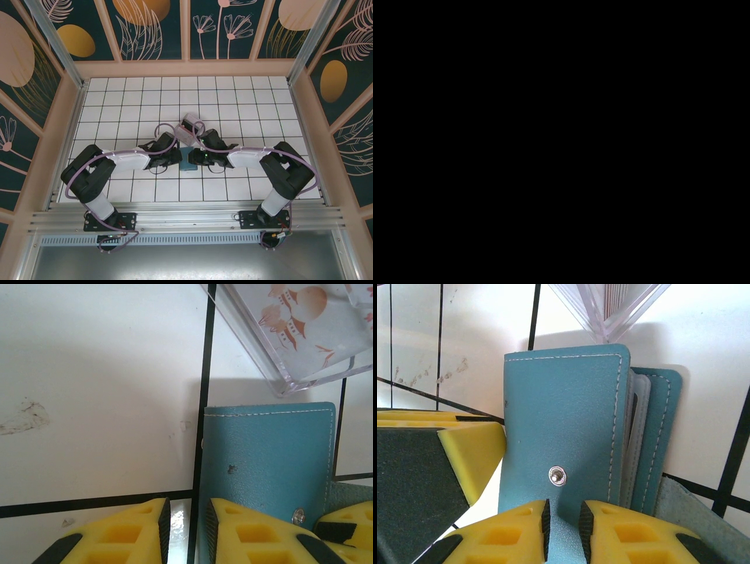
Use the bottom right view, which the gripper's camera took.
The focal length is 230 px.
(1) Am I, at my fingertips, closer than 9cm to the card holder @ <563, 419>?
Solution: yes
